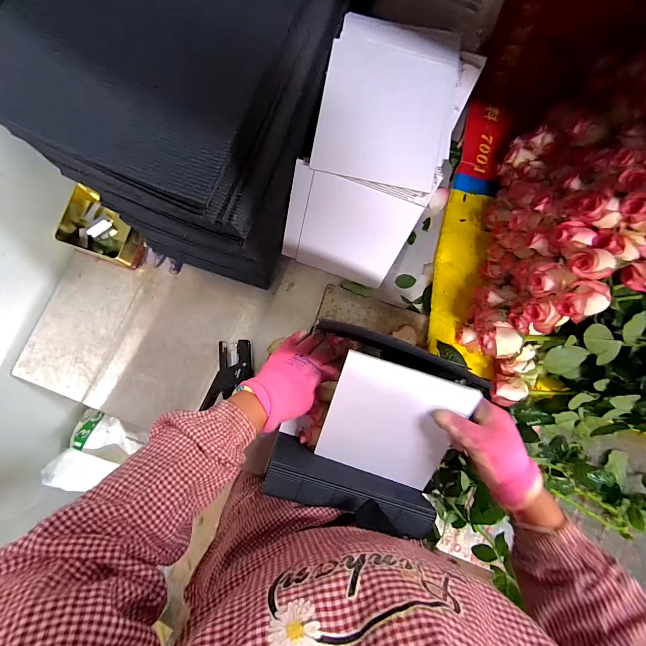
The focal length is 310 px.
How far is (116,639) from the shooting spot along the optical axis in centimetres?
18.7

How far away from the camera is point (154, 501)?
0.266m

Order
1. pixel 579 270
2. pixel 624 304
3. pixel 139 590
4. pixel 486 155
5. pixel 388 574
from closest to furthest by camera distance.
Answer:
pixel 388 574 → pixel 139 590 → pixel 579 270 → pixel 624 304 → pixel 486 155

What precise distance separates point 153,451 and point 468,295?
53.8 cm

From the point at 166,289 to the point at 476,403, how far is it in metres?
0.520

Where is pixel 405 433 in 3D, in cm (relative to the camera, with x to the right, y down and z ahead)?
(10.7, 14.3, 40.7)

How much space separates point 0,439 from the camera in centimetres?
57.5

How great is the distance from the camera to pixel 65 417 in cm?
69.9

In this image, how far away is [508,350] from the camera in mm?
449

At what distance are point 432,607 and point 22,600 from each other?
0.239 meters

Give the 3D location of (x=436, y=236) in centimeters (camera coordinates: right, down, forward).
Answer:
(21.7, -16.4, 59.7)

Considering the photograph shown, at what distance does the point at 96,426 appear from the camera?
0.665m

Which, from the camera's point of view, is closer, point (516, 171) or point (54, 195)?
point (54, 195)

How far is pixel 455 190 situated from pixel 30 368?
81.0 centimetres

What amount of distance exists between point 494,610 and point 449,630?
0.218 feet

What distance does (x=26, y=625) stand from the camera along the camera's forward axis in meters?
0.173

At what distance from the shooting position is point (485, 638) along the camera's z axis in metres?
0.181

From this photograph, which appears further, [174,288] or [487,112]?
[487,112]

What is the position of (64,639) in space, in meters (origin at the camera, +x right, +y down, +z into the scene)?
(-0.141, 0.172, 0.171)

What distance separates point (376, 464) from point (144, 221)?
47.5cm

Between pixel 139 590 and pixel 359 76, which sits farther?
pixel 359 76

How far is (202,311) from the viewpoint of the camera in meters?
0.550

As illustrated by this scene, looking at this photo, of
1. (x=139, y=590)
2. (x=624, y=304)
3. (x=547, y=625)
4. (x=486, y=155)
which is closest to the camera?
(x=139, y=590)
